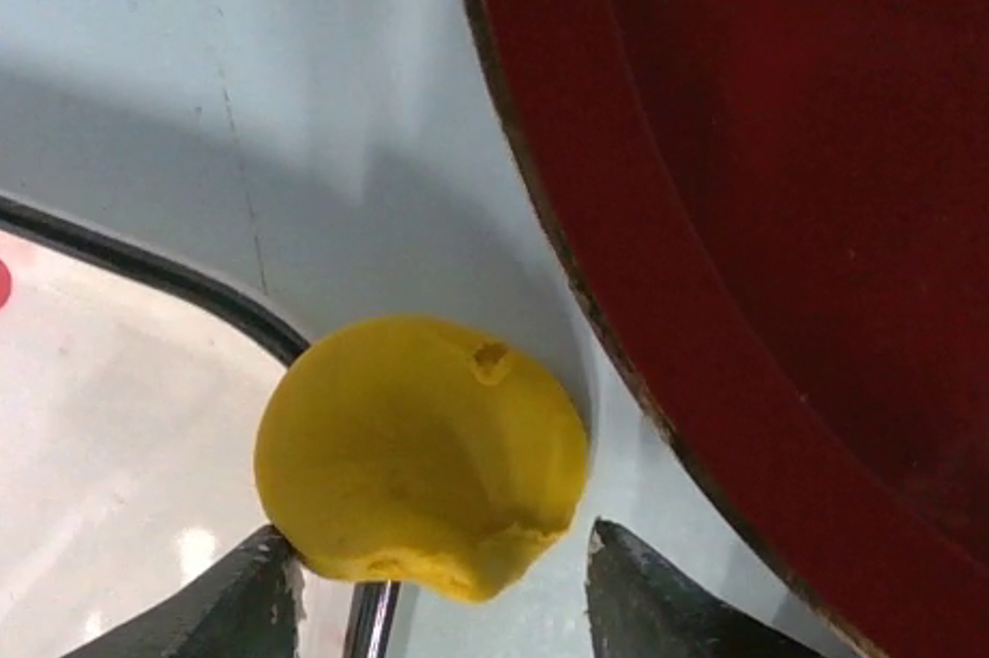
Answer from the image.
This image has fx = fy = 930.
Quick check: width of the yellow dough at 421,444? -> 53 millimeters.
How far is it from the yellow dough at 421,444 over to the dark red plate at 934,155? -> 79 millimeters.
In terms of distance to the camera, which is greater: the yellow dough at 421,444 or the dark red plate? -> The yellow dough.
